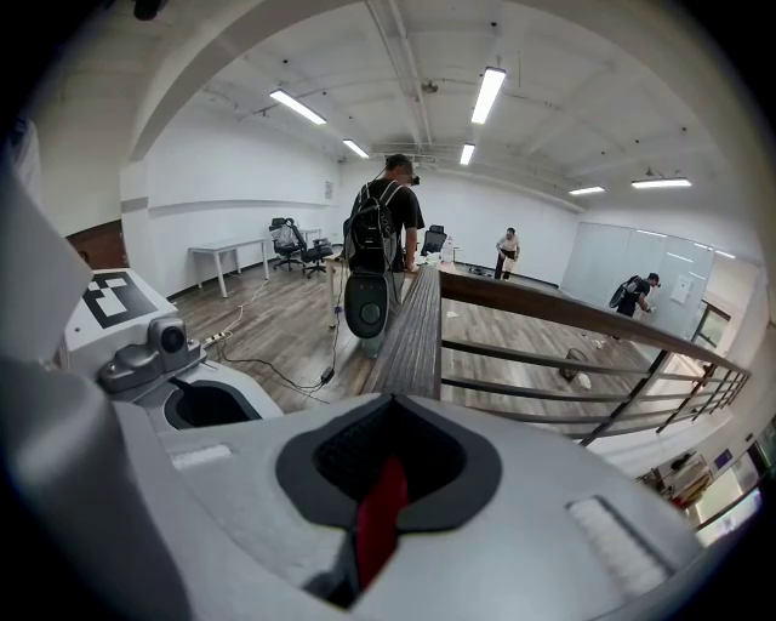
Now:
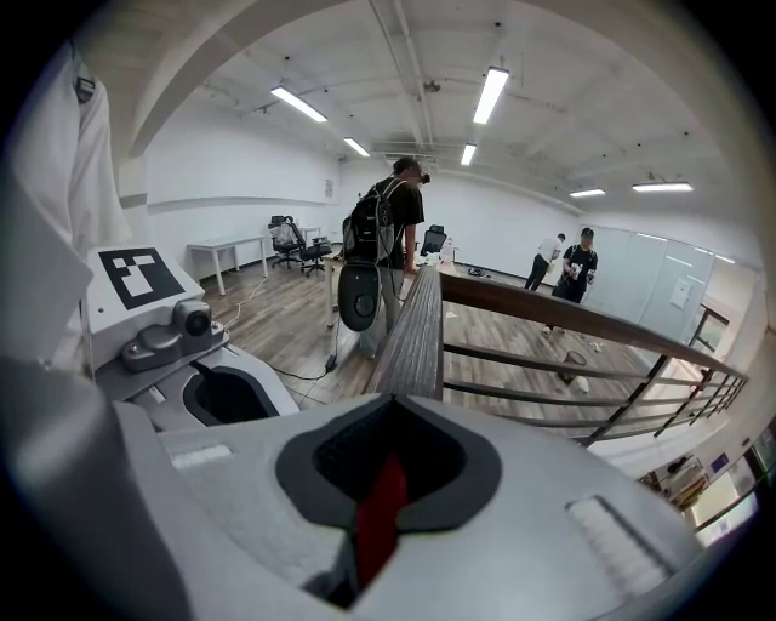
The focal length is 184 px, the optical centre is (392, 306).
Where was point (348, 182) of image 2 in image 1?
[347, 183]
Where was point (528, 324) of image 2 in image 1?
[529, 322]
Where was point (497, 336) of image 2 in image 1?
[498, 335]
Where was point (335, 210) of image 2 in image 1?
[335, 211]
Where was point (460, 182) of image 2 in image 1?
[459, 182]
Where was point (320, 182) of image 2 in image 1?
[320, 184]
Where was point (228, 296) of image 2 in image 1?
[230, 298]
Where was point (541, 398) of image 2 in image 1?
[542, 394]
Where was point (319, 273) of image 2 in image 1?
[320, 274]
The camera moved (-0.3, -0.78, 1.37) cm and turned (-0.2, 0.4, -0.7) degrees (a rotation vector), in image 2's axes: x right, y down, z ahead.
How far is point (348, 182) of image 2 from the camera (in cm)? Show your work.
In image 1: (347, 183)
Lens distortion: too large to triangulate
Depth ≈ 495.7 cm
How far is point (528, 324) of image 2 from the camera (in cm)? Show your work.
In image 1: (529, 322)
Lens distortion: too large to triangulate
Depth ≈ 237.7 cm
